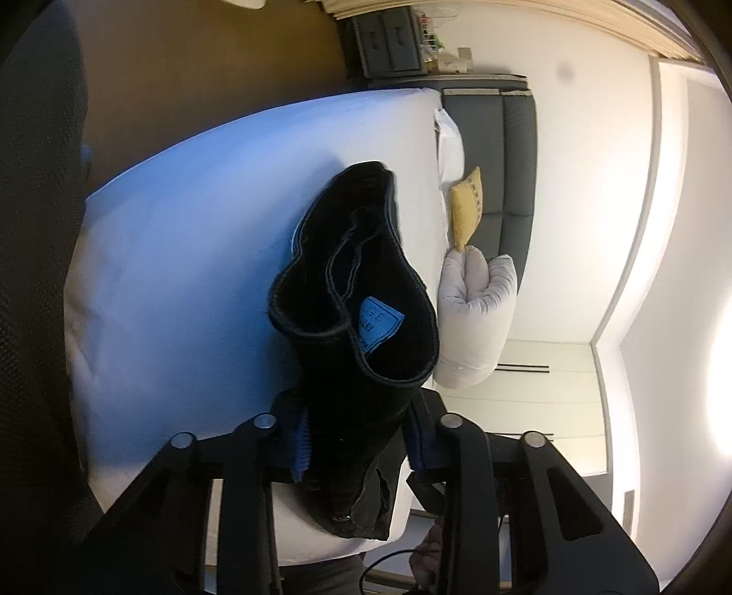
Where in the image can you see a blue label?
[380, 323]

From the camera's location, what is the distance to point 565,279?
203.0 centimetres

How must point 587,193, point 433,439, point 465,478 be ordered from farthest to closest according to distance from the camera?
point 587,193 → point 433,439 → point 465,478

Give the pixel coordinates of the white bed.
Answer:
(183, 284)

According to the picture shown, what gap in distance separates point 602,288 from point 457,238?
1812 millimetres

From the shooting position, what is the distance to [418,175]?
23.27 inches

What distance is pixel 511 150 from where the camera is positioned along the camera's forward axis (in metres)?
1.485

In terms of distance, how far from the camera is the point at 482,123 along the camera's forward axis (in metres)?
1.411

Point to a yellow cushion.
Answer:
[465, 213]

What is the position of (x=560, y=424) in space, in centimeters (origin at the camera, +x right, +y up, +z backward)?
(182.6, -119.2, -193.5)

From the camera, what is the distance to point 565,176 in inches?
59.26

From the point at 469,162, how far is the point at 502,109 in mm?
441

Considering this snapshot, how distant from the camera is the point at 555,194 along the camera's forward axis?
1614 mm

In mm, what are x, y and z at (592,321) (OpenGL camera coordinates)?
(2426, -291, -2242)

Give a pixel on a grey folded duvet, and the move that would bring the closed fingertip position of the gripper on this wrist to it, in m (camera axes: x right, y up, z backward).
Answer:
(476, 316), offset (0.506, -0.063, -1.048)

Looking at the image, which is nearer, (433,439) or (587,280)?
(433,439)

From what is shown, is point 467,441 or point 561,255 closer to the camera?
point 467,441

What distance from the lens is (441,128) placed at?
3.885 feet

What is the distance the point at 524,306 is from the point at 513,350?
58.9 cm

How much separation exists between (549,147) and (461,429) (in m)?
2.098

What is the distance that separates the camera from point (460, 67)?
125.7 cm

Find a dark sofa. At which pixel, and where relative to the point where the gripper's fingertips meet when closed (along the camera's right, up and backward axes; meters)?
(517, 156), offset (1.022, 0.937, -1.367)
